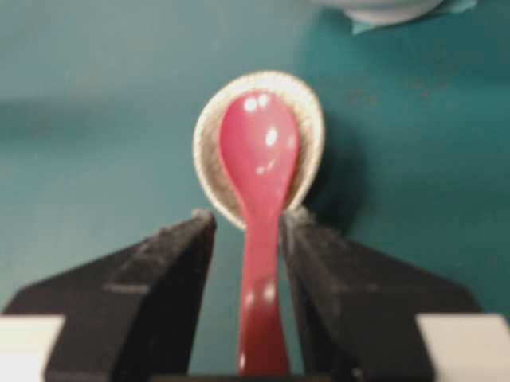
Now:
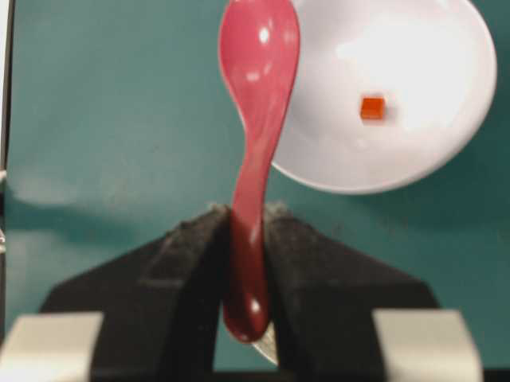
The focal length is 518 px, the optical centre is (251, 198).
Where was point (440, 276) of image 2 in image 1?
[502, 100]
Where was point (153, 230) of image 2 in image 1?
[132, 93]
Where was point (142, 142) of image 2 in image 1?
[137, 16]
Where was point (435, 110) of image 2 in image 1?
out of view
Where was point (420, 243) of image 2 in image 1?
[473, 69]
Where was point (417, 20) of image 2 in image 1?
out of view
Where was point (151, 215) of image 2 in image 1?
[133, 79]
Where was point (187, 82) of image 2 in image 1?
out of view
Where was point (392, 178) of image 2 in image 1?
out of view
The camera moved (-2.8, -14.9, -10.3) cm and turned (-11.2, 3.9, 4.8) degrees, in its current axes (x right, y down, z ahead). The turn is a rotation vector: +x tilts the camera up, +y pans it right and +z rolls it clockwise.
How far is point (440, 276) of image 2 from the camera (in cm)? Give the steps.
Same point in image 1: (502, 100)
Lens distortion: small
Corrected for the turn = (502, 100) rotated by (11.2, -3.9, -4.8) degrees = (460, -26)
Shift in y = -26 - 276 = -302 px
Pixels from centre = -26 - 198 = -224 px
Depth = (focal length * move down - pixels from centre * move ahead) / shift = (518 * (-14.9) - (-224) * (-10.3)) / (-302) = (-7718.2 - 2307.2) / (-302) = -10025.4 / (-302) = 33.2 cm
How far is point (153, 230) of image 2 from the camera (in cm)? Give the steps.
Same point in image 1: (132, 93)
Lens distortion: small
Corrected for the turn = (132, 93) rotated by (11.2, -3.9, -4.8) degrees = (72, -8)
Shift in y = -8 - 230 = -238 px
Pixels from centre = -8 - 198 = -206 px
Depth = (focal length * move down - pixels from centre * move ahead) / shift = (518 * (-14.9) - (-206) * (-10.3)) / (-238) = (-7718.2 - 2121.8) / (-238) = -9840 / (-238) = 41.3 cm
